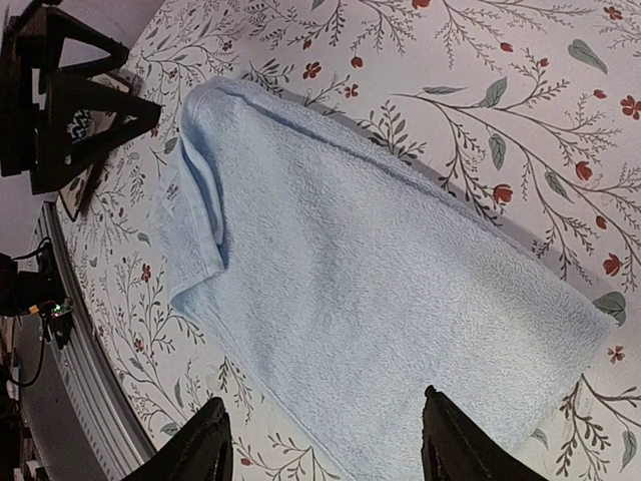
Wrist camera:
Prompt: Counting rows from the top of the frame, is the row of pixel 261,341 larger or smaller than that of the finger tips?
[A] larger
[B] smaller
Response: B

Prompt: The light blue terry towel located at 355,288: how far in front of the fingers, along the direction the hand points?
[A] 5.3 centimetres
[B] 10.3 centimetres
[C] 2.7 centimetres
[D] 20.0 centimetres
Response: B

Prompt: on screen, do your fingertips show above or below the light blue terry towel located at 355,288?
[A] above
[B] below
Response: B

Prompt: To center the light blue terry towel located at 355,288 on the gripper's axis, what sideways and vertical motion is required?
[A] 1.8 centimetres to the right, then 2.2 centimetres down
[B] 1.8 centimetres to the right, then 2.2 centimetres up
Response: A

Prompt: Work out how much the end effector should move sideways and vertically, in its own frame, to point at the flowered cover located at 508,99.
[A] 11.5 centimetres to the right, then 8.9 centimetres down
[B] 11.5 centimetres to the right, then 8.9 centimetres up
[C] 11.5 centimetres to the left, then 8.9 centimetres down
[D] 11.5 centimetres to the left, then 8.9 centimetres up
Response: B

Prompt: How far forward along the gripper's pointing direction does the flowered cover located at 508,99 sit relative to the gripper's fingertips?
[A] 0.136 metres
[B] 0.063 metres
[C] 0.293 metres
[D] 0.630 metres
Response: A

